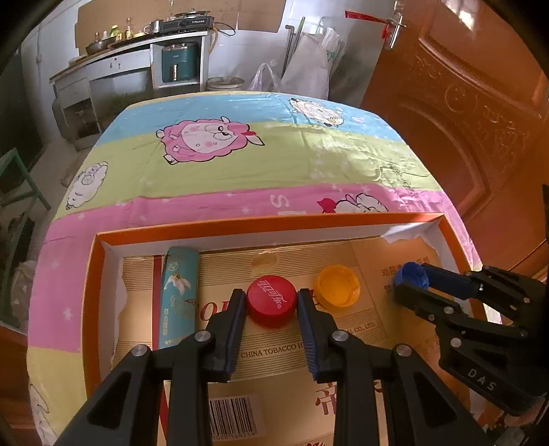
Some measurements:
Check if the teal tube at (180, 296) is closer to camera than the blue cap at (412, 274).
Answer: yes
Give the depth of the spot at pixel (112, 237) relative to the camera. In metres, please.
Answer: roughly 0.107 metres
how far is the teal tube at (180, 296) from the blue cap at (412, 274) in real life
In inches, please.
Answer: roughly 6.6 inches
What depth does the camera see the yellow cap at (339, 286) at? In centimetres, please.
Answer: roughly 13.2 centimetres
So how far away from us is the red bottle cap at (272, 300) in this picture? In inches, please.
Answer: roughly 4.5 inches
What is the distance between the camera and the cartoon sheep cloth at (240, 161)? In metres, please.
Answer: roughly 0.211 metres
